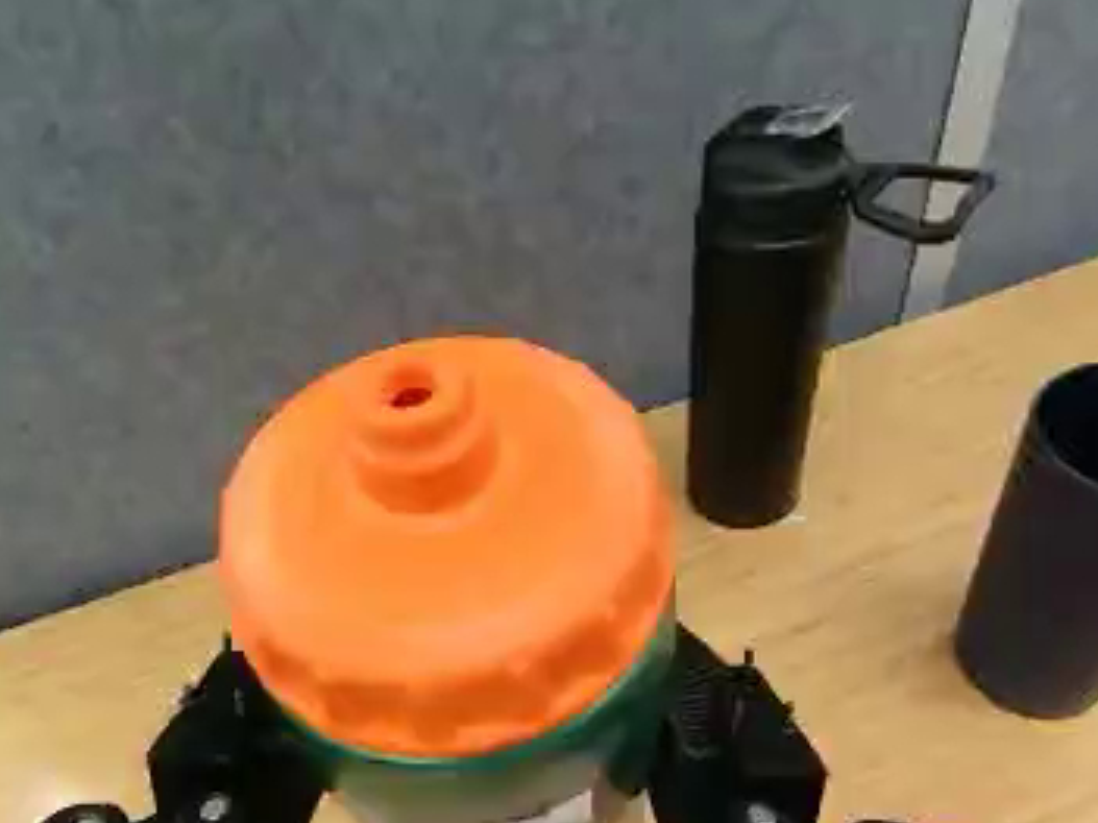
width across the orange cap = 0.062 m.
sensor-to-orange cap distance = 0.096 m.
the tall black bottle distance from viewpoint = 0.337 m.
